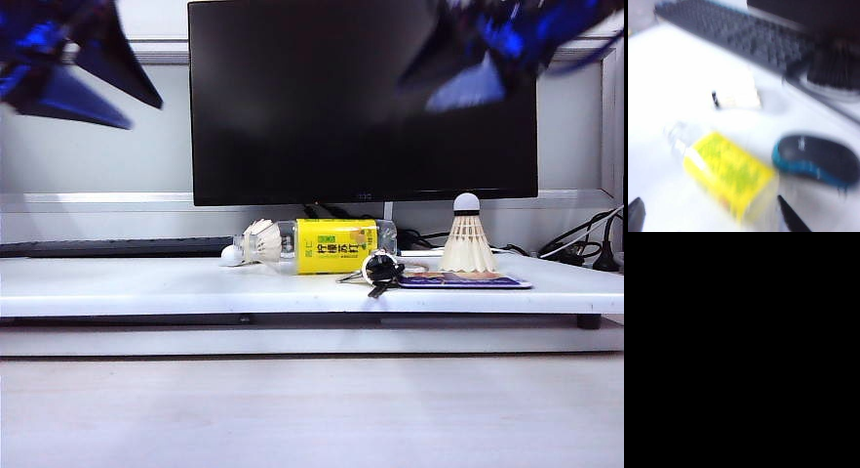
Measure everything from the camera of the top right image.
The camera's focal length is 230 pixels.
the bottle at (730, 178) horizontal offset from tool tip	0.005 m right
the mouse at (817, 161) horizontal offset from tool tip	0.095 m right
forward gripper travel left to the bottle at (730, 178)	0.087 m
